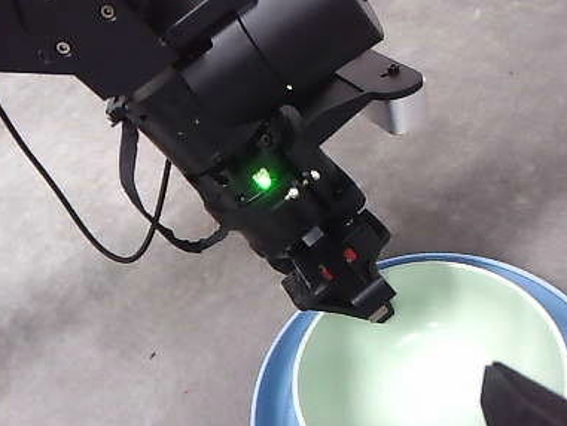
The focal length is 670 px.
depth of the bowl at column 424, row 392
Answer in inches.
15.5
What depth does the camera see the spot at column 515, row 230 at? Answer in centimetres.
45.3
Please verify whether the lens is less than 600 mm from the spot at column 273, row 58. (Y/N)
Y
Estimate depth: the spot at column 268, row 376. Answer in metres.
0.407
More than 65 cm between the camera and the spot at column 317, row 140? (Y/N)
N
